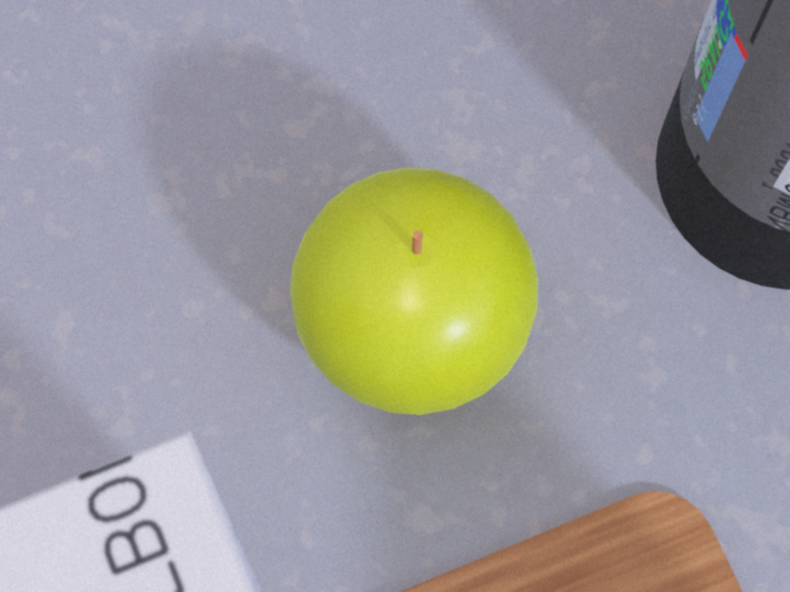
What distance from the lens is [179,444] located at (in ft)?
0.71

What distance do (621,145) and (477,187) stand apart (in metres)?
0.07

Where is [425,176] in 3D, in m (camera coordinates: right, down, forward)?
(0.008, -0.031, 0.405)

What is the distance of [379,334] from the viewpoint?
38.8cm

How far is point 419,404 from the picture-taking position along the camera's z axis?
1.318 feet

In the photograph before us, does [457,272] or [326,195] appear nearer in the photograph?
[457,272]

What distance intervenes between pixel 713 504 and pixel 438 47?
0.523 ft

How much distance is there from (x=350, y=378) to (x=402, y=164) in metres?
0.09

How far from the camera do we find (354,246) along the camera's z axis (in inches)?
15.43

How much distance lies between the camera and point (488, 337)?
39.3 cm

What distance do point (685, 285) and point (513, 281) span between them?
77 millimetres

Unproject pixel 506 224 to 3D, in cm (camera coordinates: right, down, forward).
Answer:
(2.9, -1.9, 40.3)

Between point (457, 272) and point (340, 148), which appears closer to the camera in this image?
point (457, 272)

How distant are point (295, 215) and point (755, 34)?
15.5cm

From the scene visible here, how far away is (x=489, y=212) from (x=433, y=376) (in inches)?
1.76

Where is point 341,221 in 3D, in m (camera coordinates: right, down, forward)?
(-0.014, -0.019, 0.398)

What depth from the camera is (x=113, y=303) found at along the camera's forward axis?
1.468 feet

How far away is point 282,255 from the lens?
0.45 meters

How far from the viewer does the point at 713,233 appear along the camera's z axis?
437mm

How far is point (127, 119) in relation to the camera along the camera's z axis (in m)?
0.47
